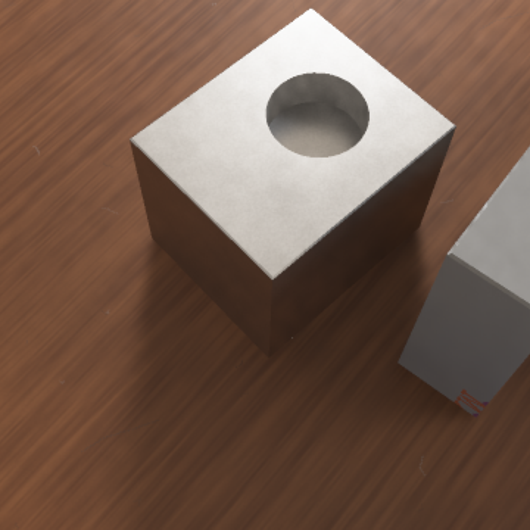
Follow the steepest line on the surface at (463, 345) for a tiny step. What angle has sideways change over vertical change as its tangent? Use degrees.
0
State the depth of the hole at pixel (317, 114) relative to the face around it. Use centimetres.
1.5
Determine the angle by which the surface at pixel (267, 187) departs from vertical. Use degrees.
90
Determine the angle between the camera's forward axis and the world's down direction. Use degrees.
26
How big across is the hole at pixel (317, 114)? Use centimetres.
3.1
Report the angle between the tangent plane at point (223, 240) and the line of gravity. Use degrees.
1
